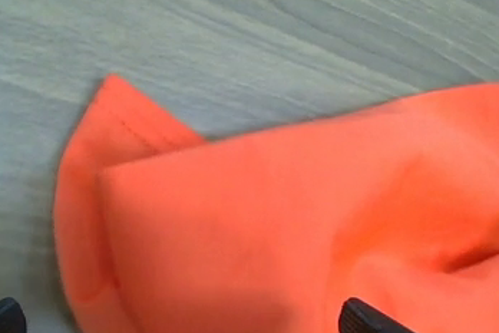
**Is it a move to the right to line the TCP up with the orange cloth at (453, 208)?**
Yep.

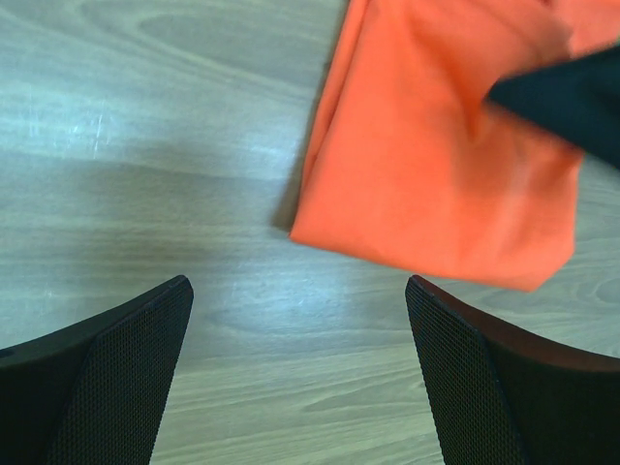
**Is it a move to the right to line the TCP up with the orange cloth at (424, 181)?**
Yep.

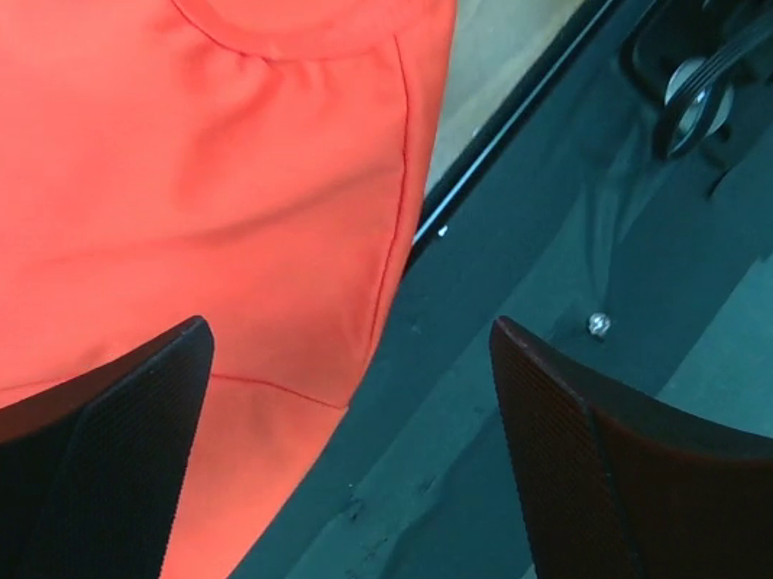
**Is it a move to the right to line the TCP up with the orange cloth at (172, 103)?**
Nope.

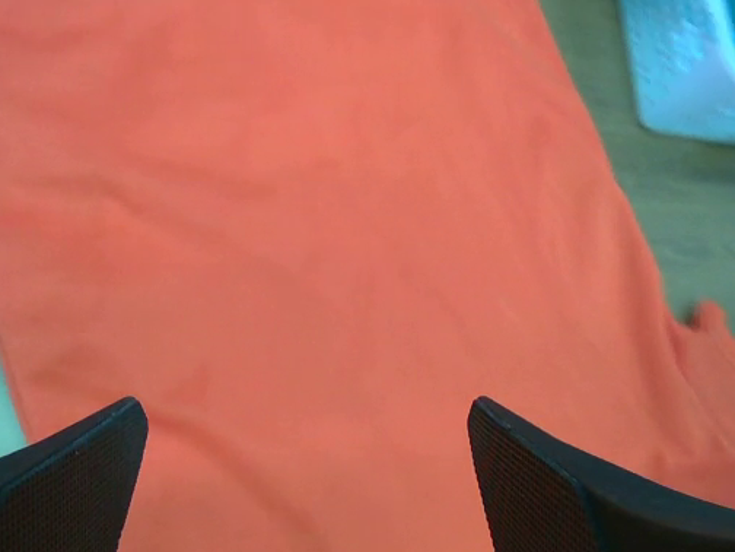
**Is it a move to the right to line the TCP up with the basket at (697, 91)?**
Yep.

